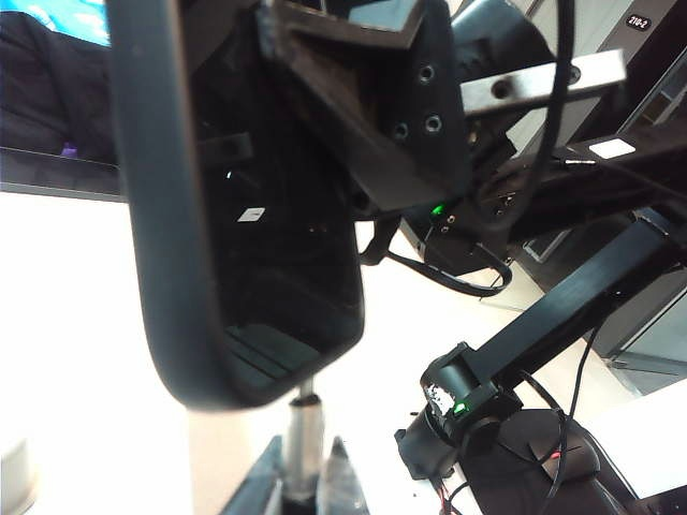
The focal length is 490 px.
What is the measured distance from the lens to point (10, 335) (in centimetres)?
41.8

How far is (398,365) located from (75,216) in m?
0.451

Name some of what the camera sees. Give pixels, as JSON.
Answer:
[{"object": "black phone", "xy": [247, 236]}]

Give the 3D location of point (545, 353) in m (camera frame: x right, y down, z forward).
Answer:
(0.177, 0.087, 0.448)

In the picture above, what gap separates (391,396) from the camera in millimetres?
616

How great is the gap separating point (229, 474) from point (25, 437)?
0.537ft

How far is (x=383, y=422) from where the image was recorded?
57.0 cm

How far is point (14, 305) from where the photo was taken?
0.444 m

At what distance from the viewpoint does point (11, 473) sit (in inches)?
12.19

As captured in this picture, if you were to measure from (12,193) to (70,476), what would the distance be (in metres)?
0.360

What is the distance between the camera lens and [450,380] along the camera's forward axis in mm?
453

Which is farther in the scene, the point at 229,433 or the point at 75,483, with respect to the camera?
the point at 229,433

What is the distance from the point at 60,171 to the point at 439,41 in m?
0.640

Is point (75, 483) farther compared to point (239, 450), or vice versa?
point (239, 450)

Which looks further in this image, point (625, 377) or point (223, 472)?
point (625, 377)

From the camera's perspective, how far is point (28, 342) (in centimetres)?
42.2

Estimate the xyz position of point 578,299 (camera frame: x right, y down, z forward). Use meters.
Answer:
(0.199, 0.036, 0.433)

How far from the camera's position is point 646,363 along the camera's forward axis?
2814mm
